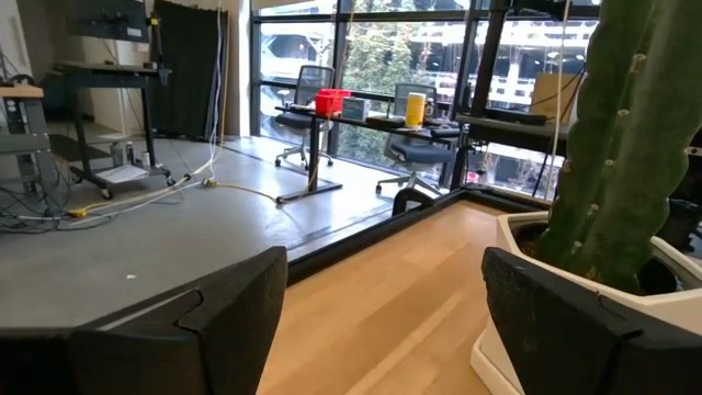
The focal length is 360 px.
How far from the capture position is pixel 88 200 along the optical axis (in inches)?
100.41

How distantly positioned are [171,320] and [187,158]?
405.0 cm

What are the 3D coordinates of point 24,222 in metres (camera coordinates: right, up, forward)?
(-2.014, -0.128, 2.146)

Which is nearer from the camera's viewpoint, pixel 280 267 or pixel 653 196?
pixel 280 267

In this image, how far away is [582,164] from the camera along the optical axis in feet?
0.798

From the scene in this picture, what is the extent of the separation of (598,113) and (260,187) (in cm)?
310.9

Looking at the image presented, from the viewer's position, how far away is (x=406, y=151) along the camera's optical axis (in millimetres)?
3123

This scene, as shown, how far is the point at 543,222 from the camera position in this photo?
0.319 meters

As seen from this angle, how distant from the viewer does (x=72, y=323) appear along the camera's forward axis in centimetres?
140.7

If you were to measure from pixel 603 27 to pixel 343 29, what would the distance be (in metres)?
3.959

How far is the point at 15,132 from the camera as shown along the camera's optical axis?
2.106 m

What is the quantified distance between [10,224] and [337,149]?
274.9 centimetres

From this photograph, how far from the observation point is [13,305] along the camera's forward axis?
1466mm

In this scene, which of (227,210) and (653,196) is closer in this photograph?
(653,196)

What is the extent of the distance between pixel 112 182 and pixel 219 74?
1.827 metres

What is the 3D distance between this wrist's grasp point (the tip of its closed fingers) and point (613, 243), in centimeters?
21.0

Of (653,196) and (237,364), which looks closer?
(237,364)

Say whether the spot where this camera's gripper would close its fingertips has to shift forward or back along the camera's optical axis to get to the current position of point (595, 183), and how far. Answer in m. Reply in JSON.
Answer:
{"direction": "forward", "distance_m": 0.127}

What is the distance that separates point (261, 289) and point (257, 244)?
2.203 m

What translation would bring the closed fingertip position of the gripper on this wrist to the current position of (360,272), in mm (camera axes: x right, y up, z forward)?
(-2, -74, 355)

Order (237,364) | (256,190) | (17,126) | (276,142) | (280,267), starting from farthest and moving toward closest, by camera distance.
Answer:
(276,142), (256,190), (17,126), (280,267), (237,364)

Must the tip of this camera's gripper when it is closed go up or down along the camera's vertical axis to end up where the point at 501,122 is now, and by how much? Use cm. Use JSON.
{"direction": "up", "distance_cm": 26.1}

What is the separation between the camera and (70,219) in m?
2.247

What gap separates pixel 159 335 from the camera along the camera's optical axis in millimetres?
56

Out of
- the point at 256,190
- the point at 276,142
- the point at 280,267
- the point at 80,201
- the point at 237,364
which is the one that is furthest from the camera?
the point at 276,142

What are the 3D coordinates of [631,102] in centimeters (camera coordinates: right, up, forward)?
(17.1, 6.1, 21.6)

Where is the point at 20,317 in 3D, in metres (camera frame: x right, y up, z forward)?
(-1.331, -0.464, 1.403)
